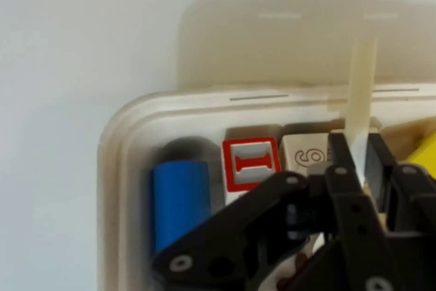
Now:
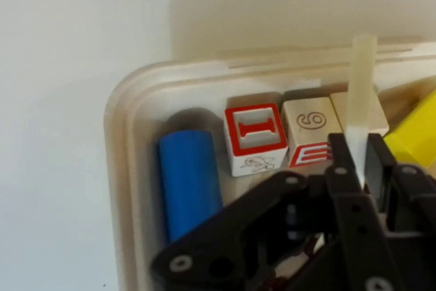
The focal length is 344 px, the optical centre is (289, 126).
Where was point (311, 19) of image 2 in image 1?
[323, 60]
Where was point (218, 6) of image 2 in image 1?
[229, 38]
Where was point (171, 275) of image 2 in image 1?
on the gripper
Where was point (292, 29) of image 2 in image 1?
[302, 69]
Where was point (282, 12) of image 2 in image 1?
[294, 50]
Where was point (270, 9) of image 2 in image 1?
[282, 45]
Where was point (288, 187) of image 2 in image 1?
on the gripper
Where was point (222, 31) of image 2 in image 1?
[230, 65]
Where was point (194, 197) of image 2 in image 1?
hidden
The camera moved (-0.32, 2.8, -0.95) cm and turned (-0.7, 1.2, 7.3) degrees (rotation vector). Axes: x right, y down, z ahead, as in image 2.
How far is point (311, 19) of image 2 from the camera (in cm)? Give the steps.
Same point in image 1: (323, 60)
Lens distortion: small
Without the rotation = (323, 60) rotated by (0.7, -1.2, -7.3) degrees = (307, 52)
Disparity in y = 52 − 19 = 33 px
Pixels from centre = 52 − 126 = -74 px
Depth = (focal length × move down − pixels from centre × move ahead) / disparity = (344 × 2.8 − (-74) × (-0.95)) / 33 = (963.2 − 70.3) / 33 = 892.9 / 33 = 27.1 cm
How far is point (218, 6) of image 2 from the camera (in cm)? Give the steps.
Same point in image 1: (229, 38)
Lens distortion: small
Without the rotation = (229, 38) rotated by (0.7, -1.2, -7.3) degrees = (210, 42)
Disparity in y = 42 − 6 = 36 px
Pixels from centre = 42 − 126 = -84 px
Depth = (focal length × move down − pixels from centre × move ahead) / disparity = (344 × 2.8 − (-84) × (-0.95)) / 36 = (963.2 − 79.8) / 36 = 883.4 / 36 = 24.5 cm
